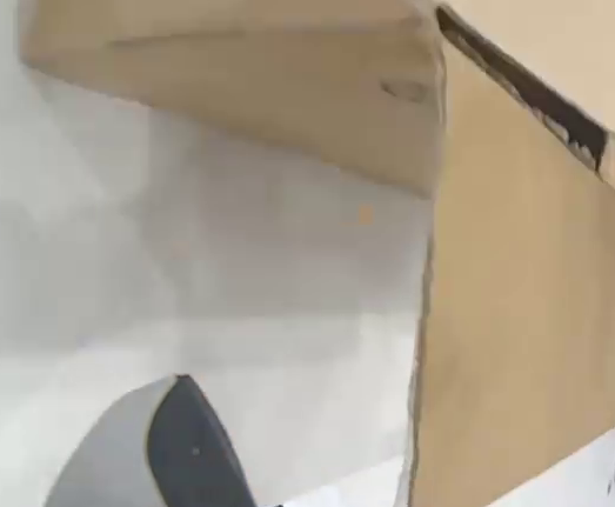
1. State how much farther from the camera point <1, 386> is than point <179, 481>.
~135 mm
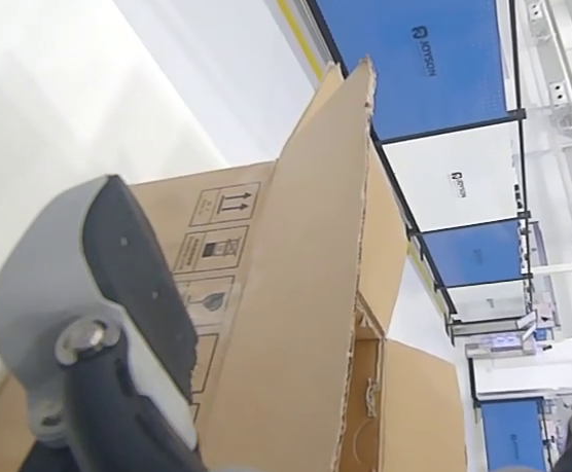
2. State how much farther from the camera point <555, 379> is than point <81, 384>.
~5620 mm
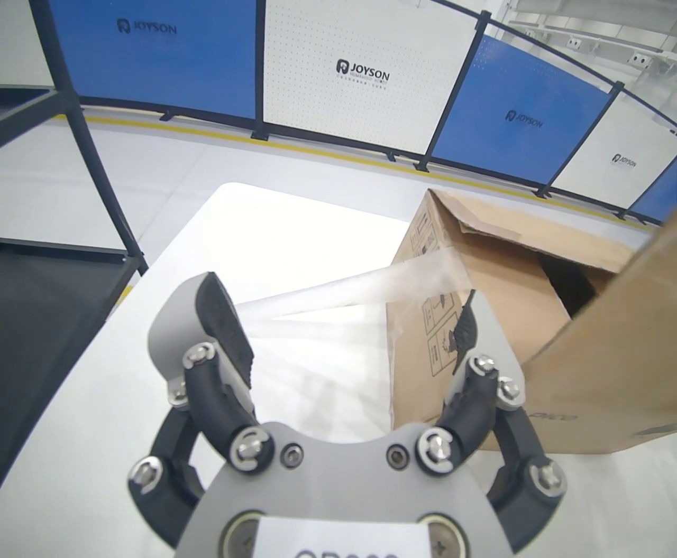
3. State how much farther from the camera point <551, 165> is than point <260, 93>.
~525 mm
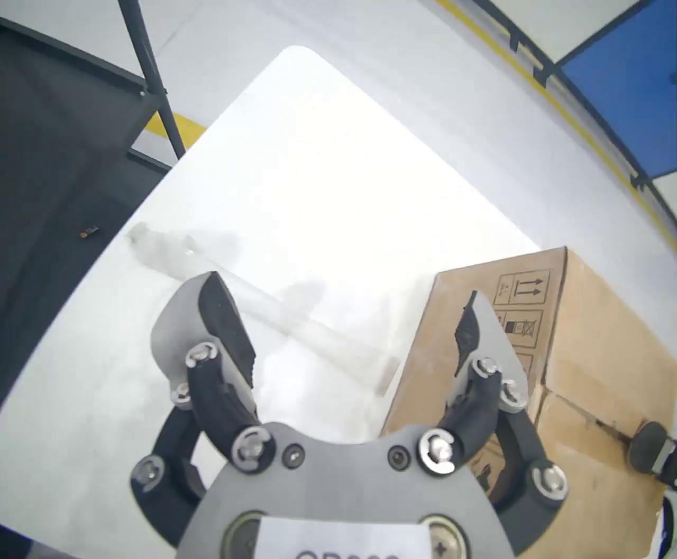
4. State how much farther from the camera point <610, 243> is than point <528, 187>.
~305 mm
